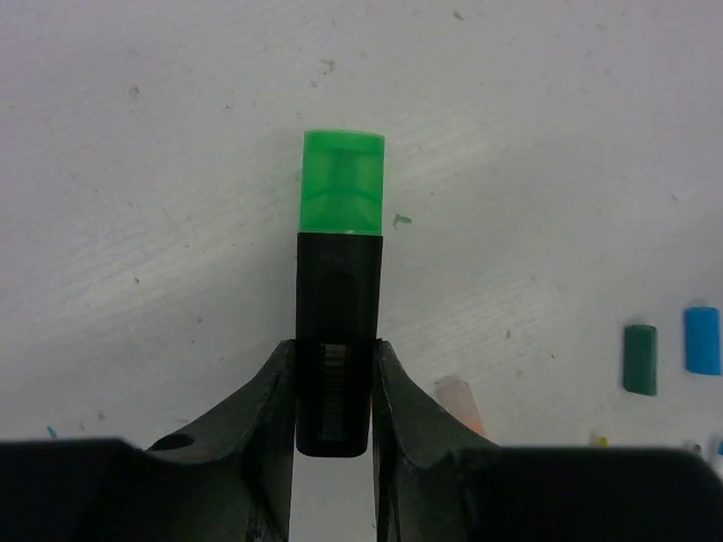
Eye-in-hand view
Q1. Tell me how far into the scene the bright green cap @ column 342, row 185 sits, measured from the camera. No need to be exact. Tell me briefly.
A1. Around 132 mm.

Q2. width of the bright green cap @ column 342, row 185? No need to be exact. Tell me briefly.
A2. About 25 mm.

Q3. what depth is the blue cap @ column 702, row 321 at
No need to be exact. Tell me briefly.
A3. 200 mm from the camera.

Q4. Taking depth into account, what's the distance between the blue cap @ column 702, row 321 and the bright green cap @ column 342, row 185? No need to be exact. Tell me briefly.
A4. Approximately 181 mm.

